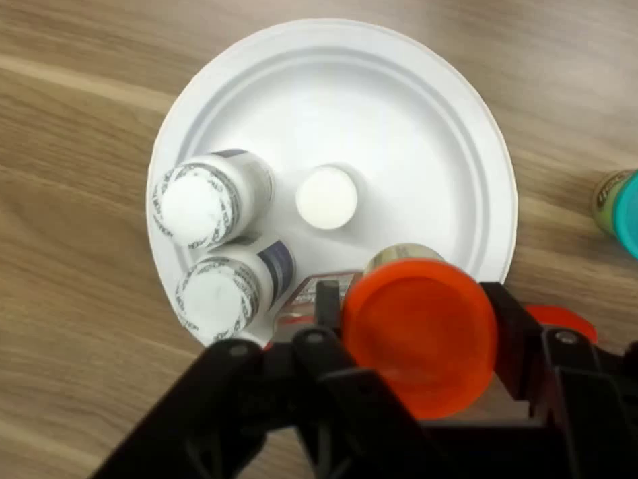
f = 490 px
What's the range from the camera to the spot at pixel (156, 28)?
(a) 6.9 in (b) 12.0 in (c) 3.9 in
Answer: (b) 12.0 in
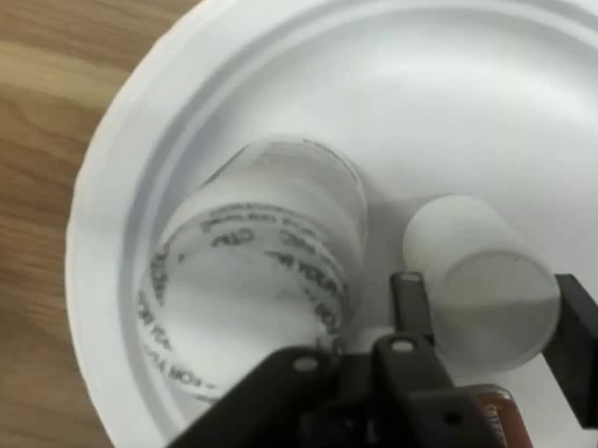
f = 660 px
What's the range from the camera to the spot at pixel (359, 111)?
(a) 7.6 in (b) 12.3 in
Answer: (a) 7.6 in
